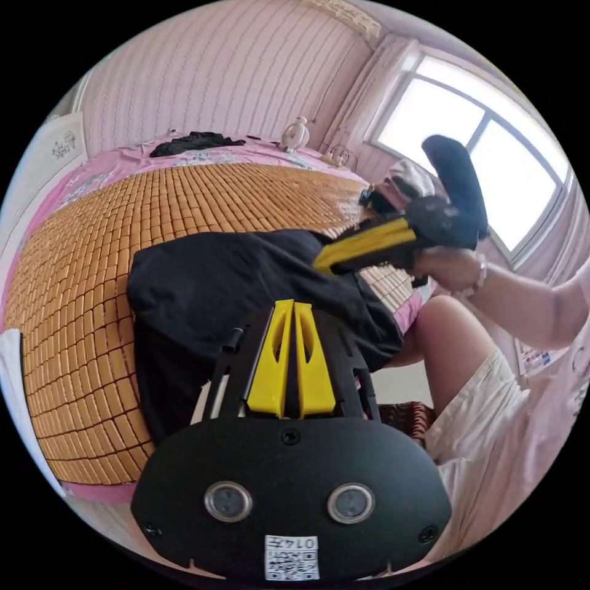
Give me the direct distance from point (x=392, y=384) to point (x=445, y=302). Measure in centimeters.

72.0 centimeters

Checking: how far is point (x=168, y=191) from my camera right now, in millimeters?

344 millimeters

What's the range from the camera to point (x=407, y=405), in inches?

10.6 inches

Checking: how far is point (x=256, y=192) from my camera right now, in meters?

0.466 meters

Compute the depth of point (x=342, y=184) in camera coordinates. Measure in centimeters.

82.6 centimeters

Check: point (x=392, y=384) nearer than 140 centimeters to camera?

yep

